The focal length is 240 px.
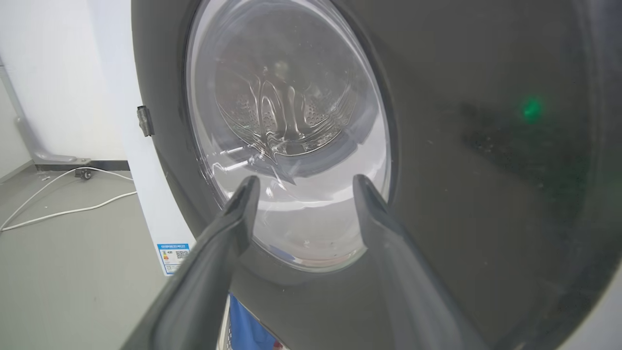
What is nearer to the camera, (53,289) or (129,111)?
(129,111)

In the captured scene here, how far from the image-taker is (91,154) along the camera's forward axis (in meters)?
1.004

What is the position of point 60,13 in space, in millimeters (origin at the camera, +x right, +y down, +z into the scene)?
(-828, -519, 730)

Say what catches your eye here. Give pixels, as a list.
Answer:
- glass [286,136]

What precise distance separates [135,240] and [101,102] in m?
0.580

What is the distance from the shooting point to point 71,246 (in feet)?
2.274

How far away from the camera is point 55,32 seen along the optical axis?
2.477 ft

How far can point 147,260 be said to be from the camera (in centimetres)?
67.5

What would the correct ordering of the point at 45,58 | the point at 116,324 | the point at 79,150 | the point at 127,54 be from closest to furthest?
the point at 127,54 → the point at 116,324 → the point at 45,58 → the point at 79,150

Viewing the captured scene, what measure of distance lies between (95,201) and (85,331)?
54.6 centimetres

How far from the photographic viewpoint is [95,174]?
1.029m

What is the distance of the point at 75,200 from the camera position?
875mm

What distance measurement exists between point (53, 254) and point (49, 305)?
190mm

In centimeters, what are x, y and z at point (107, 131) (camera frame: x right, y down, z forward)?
(-84.0, -16.1, 96.9)

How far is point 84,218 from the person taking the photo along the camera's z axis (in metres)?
0.797

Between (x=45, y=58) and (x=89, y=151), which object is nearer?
(x=45, y=58)

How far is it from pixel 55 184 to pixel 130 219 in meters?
0.467

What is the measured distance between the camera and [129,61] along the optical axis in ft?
1.165
